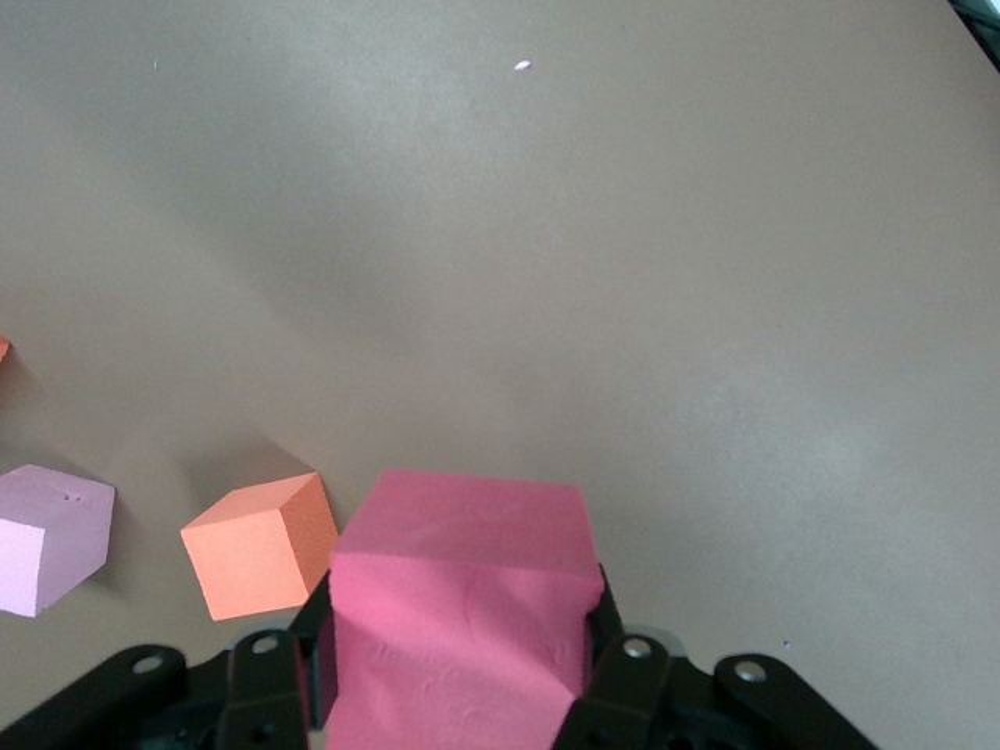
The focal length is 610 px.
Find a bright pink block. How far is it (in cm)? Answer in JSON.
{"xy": [466, 582], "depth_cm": 12.6}
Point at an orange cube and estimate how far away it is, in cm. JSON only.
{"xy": [261, 542], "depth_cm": 34.0}
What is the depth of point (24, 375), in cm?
38.8
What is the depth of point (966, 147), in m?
0.335
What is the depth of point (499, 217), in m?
0.353
